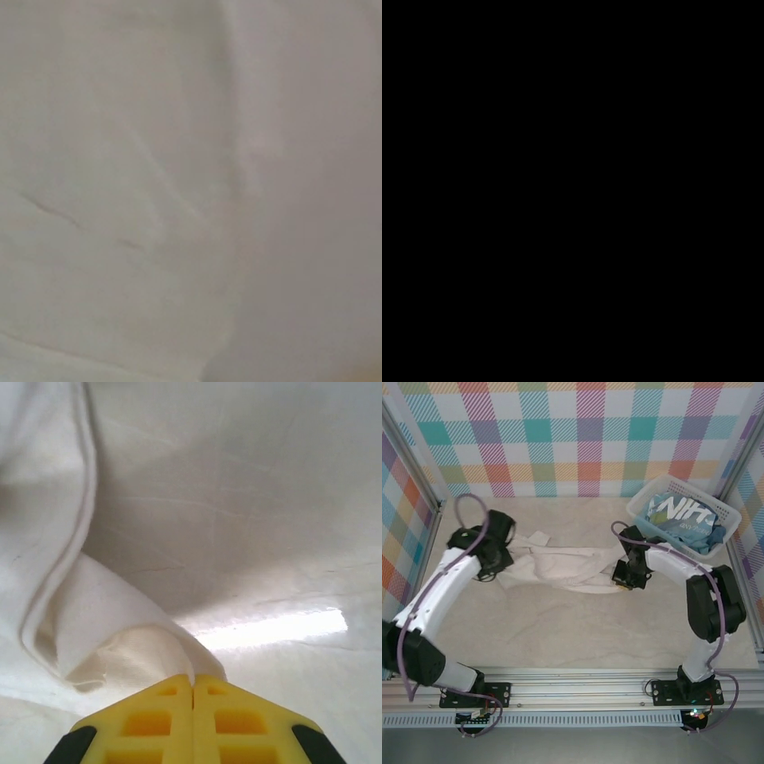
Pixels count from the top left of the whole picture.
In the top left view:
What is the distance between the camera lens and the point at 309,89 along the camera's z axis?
0.933ft

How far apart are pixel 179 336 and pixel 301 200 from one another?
0.241 ft

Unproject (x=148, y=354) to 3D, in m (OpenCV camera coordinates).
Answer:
(-0.017, 0.065, 0.291)

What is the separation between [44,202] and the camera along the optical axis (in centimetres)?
29.2

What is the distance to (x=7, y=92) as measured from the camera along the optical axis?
0.956 ft

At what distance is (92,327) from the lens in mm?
292

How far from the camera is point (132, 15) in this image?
287 millimetres

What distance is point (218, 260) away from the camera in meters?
0.288

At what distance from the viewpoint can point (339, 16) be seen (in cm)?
28.2

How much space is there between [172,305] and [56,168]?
0.237 feet

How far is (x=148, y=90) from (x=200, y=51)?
2.7 cm

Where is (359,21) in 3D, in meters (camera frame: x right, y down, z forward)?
(0.069, -0.070, 0.281)

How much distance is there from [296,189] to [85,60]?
0.100 m

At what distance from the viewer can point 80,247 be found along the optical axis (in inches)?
11.47
